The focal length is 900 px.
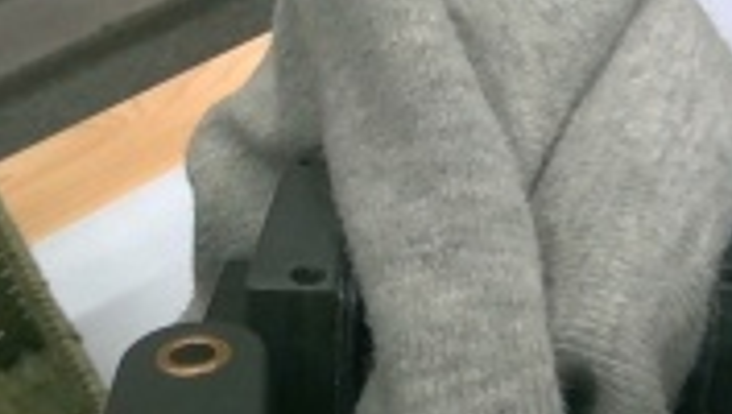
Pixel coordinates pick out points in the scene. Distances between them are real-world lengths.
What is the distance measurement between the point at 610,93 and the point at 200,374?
0.048 metres

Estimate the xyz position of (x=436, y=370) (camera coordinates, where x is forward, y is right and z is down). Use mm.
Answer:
(73, 6, 13)

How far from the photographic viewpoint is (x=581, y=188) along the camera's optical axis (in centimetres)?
8.4

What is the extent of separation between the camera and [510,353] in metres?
0.073

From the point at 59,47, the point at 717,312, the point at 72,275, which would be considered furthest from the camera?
the point at 59,47

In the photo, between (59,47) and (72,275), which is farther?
(59,47)

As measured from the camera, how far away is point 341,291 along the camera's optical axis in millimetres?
82

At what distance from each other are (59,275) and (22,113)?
1142 millimetres

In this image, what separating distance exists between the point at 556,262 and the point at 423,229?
12 mm

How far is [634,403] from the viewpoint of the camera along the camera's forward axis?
0.076m

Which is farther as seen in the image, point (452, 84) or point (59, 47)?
point (59, 47)

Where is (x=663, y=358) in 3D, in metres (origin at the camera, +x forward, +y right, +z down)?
(0.078, 0.026, 0.013)

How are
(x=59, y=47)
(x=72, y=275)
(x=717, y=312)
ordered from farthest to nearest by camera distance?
(x=59, y=47), (x=72, y=275), (x=717, y=312)

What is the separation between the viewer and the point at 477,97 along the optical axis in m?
0.084

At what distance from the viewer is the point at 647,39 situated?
93 millimetres

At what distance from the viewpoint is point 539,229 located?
8.3 cm

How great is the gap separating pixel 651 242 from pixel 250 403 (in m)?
0.038

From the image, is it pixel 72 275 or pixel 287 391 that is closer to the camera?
pixel 287 391

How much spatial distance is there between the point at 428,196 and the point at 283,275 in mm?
15

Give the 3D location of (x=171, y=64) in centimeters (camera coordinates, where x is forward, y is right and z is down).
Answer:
(162.4, -34.7, -25.8)

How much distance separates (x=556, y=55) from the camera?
90 mm

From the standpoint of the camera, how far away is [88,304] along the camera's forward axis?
0.498 metres

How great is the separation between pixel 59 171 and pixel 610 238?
1.815 feet
